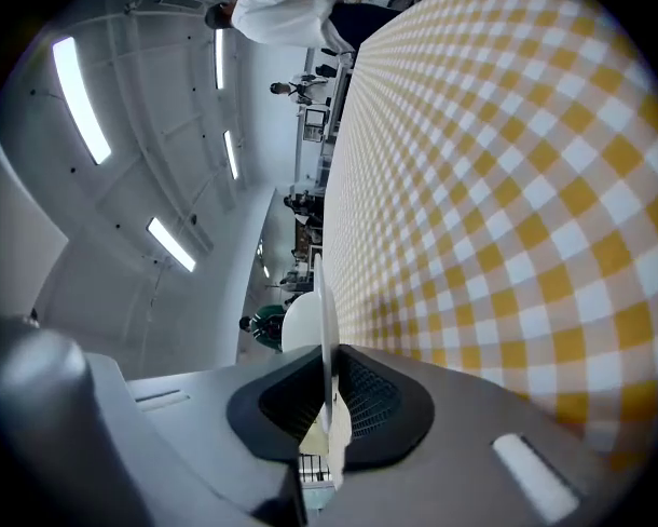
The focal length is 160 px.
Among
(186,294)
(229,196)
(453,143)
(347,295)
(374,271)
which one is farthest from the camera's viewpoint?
(229,196)

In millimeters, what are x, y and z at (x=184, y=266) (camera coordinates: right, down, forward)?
(-2333, 42, 2167)

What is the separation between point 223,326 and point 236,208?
3371 mm

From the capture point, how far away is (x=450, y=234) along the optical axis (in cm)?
9.1

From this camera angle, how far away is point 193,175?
2666mm

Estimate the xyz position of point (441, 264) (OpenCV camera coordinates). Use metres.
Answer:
(0.077, 0.000, 0.097)

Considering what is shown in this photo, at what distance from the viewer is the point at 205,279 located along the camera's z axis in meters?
3.35

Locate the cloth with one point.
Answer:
[507, 199]

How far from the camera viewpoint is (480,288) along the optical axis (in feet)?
0.22

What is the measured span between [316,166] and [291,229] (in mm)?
2304

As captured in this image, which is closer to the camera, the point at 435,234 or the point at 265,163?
the point at 435,234

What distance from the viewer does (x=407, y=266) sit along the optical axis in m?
0.14

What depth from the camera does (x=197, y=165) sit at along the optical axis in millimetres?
2695

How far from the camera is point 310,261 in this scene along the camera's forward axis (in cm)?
366.4

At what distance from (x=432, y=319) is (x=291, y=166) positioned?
5.54 m

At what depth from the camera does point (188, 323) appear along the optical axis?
9.176 feet

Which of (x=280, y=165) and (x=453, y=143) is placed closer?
(x=453, y=143)

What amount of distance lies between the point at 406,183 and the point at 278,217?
6056 millimetres
